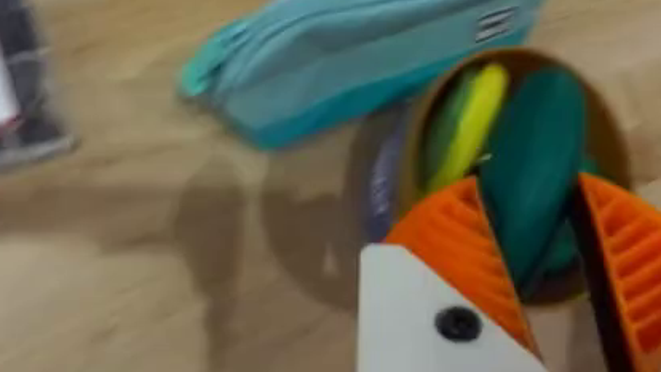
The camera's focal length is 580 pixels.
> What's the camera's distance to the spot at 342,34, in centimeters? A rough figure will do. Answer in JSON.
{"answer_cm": 29}
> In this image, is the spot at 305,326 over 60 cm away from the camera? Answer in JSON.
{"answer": false}
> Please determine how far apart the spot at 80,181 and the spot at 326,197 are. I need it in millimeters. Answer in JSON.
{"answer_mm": 134}
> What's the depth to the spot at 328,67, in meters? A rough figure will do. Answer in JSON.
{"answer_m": 0.32}
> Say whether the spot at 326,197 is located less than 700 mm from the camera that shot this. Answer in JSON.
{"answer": true}
